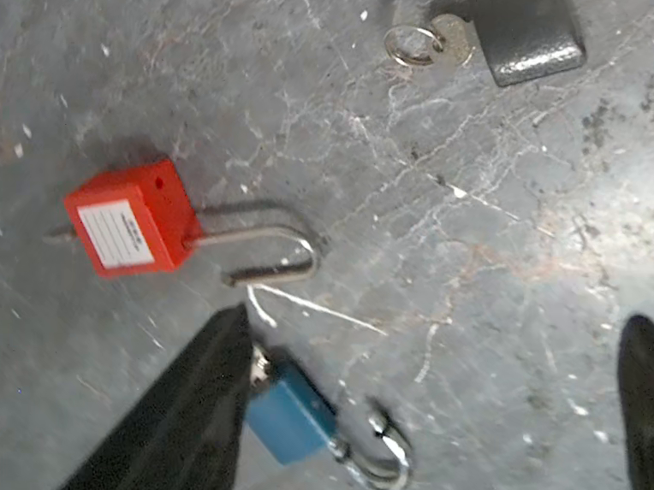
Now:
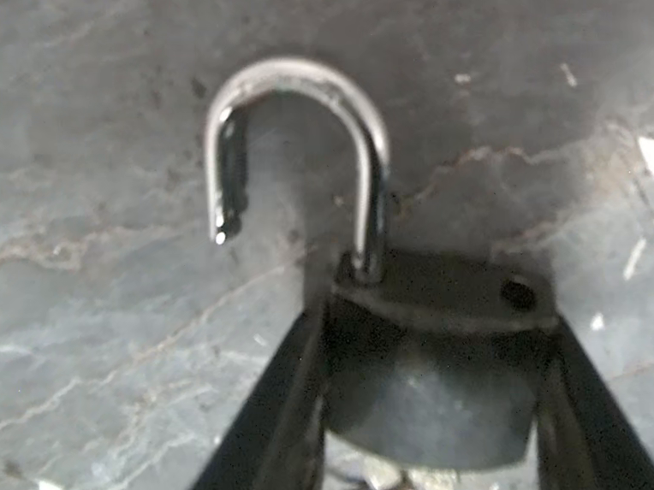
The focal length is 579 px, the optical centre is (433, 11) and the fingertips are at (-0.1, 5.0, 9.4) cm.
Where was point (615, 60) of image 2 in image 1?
out of view
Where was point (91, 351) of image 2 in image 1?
[475, 95]
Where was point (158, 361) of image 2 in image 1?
[508, 97]
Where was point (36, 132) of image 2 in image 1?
out of view
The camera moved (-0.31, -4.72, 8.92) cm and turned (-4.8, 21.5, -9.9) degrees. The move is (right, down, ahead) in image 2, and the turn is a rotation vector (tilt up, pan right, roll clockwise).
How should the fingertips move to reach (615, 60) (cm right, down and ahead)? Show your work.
Match in image 1: out of view, so can't triangulate
Depth by eye ≈ 7.9 cm
Right of the camera = (x − centre x) × depth / focal length = (615 − 433) × 7.9 / 579 = 2.5 cm
Down from the camera = (y − centre y) × depth / focal length = (60 − 11) × 7.9 / 579 = 0.7 cm
From the fingertips = (right, down, depth) − fingertips = (2.5, 0.7, 7.9) − (-0.1, 5.0, 9.4) = (2.6, -4.3, -1.5) cm
Between the fingers? no
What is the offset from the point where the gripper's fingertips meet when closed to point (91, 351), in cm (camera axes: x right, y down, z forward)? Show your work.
Match in image 1: (475, 95)
Lens distortion: small
Without the rotation = (475, 95) rotated by (4.8, -21.5, 9.9) degrees = (242, 35)
Disparity in y = 35 − 351 = -316 px
Pixels from centre = 35 − 11 = 24 px
Depth = (focal length × move down − pixels from centre × move ahead) / disparity = (579 × (-4.72) − 24 × 8.92) / (-316) = (-2732.88 − 214.08) / (-316) = -2946.96 / (-316) = 9.3 cm
Right of the camera ≈ -5.5 cm
Down from the camera ≈ 5.1 cm
From the fingertips = (right, down, depth) − fingertips = (-5.5, 5.1, 9.3) − (-0.1, 5.0, 9.4) = (-5.4, 0.1, -0.1) cm
Between the fingers? no
